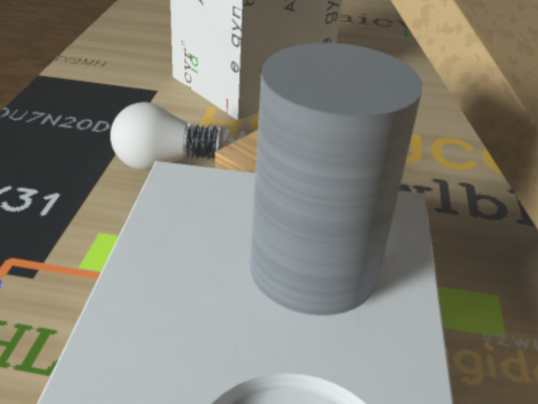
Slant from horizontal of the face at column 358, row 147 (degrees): 90 degrees
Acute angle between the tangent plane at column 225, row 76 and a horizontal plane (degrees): 90 degrees
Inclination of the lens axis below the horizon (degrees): 37 degrees
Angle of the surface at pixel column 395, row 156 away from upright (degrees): 0 degrees
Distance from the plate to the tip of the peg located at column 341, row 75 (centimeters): 5.7 cm
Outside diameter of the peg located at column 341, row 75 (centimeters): 3.5 cm
